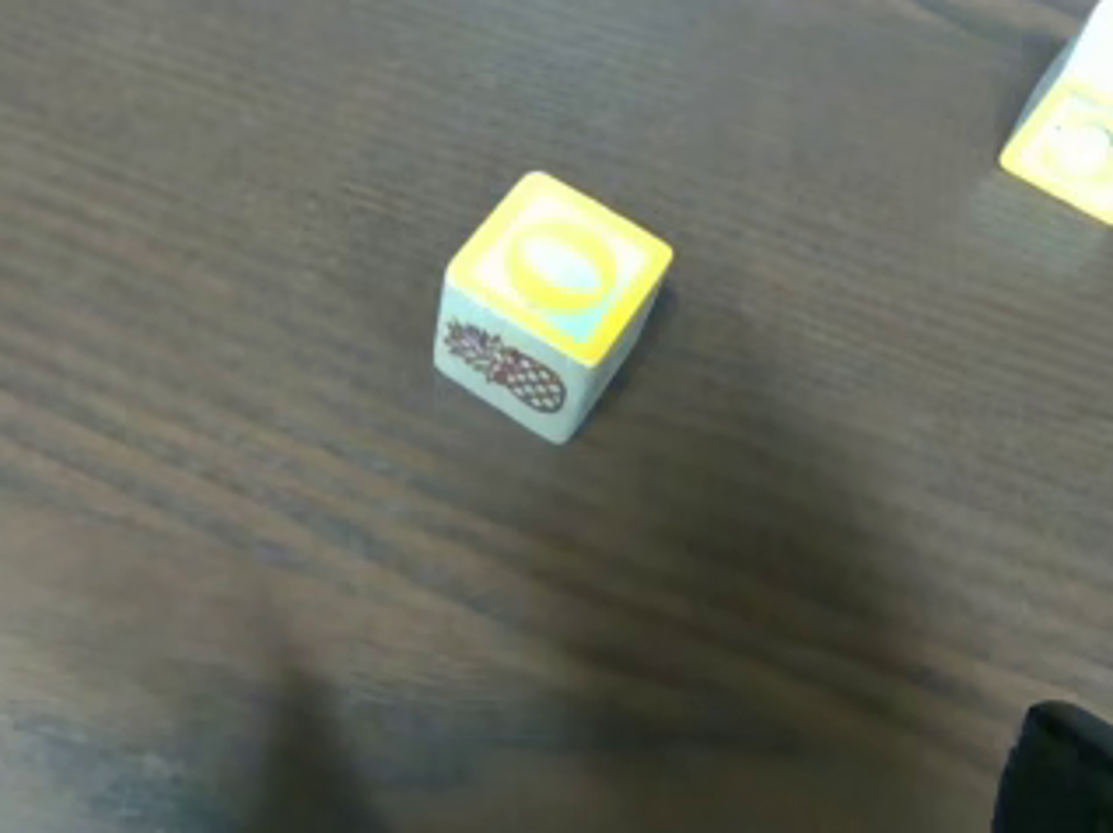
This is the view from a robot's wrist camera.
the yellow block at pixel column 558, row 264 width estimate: 30 mm
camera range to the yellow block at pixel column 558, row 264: 192 mm
